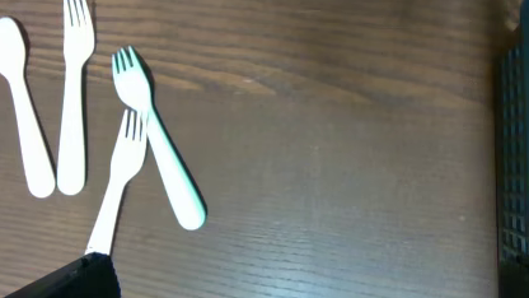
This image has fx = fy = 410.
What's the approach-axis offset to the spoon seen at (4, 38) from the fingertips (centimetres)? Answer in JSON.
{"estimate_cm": 28}
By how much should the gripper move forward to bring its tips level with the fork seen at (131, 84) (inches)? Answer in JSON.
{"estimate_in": 10}
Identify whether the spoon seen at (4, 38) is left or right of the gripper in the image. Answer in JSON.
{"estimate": "left"}
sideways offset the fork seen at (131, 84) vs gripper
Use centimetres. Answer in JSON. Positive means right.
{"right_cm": -14}
